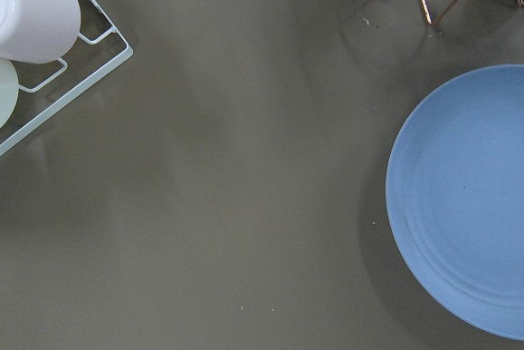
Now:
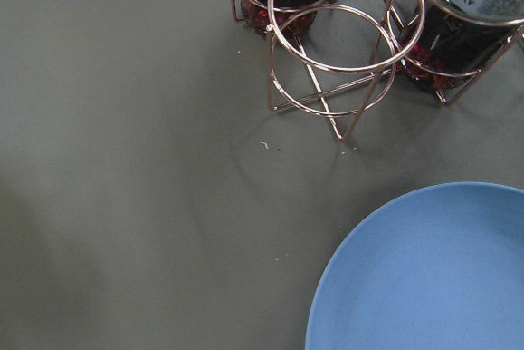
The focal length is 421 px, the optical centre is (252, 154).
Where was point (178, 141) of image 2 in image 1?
[295, 10]
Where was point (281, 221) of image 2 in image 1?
[372, 83]
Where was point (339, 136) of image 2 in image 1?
[429, 21]
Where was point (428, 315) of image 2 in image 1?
[478, 164]
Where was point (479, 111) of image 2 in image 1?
out of view
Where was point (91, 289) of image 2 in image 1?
[221, 115]
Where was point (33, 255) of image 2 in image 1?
[176, 84]
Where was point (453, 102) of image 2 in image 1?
out of view
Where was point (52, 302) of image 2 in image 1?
[191, 120]
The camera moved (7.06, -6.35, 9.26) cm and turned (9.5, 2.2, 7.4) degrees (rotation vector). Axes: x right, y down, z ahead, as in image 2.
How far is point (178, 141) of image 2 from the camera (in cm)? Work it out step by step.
Match in image 1: (295, 10)
Lens distortion: small
With the camera's turn undone = (295, 10) rotated by (-9.5, -2.2, -7.4) degrees = (264, 81)
Parallax in x = 264 - 178 = 86 px
Pixels from centre = 264 - 252 = 12 px
Depth = (focal length * move right - pixels from centre * move ahead) / parallax = (421 * 7.06 - 12 * 9.26) / 86 = (2972.26 - 111.12) / 86 = 2861.14 / 86 = 33.3 cm
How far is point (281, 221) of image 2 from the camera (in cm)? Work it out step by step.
Match in image 1: (372, 83)
Lens distortion: small
With the camera's turn undone = (372, 83) rotated by (-9.5, -2.2, -7.4) degrees = (347, 140)
Parallax in y = 140 - 221 = -81 px
Pixels from centre = 140 - 154 = -14 px
Depth = (focal length * move down - pixels from centre * move ahead) / parallax = (421 * (-6.35) - (-14) * 9.26) / (-81) = (-2673.35 - (-129.64)) / (-81) = -2543.71 / (-81) = 31.4 cm
